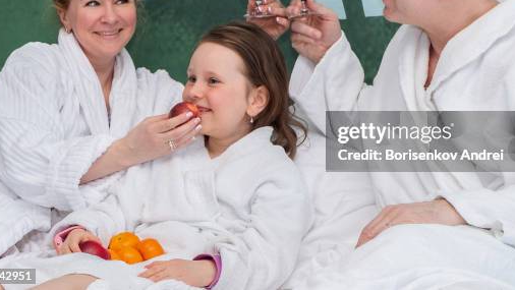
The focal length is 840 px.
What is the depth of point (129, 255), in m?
2.41
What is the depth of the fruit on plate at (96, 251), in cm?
240.4
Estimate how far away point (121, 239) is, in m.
2.47
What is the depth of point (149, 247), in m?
2.44
